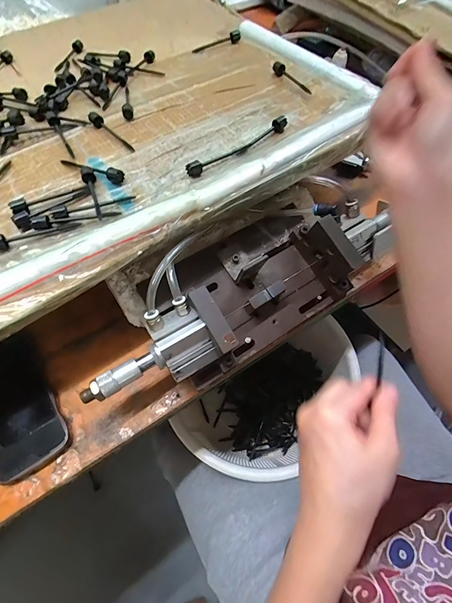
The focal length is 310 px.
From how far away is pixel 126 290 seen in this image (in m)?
0.39

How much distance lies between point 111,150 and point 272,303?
0.919 feet

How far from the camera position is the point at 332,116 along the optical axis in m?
0.41

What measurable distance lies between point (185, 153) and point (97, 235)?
16.9 cm

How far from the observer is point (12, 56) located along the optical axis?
529 mm

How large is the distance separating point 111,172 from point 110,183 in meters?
0.01

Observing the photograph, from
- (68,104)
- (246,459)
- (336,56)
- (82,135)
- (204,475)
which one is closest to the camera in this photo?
(82,135)

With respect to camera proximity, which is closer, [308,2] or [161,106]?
[161,106]

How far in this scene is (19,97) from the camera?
1.502 feet

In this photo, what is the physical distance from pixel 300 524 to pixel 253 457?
40.3 centimetres

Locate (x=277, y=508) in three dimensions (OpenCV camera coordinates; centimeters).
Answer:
(7.1, 28.5, 43.1)

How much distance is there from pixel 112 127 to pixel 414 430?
60.9 cm

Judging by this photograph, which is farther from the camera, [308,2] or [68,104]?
[308,2]

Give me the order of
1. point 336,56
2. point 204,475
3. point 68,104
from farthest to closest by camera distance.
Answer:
point 336,56
point 204,475
point 68,104

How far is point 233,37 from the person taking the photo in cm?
54.6

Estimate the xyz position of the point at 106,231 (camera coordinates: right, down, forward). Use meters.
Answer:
(-0.115, -0.068, 0.302)

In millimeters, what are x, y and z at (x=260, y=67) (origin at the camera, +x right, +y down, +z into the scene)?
(54, -370, 496)

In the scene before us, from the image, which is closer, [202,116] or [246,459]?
[202,116]

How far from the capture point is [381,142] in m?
0.26

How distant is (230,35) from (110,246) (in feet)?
1.61

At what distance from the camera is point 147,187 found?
359 mm

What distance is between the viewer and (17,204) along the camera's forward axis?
32.8cm

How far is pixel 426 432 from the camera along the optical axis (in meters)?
0.47
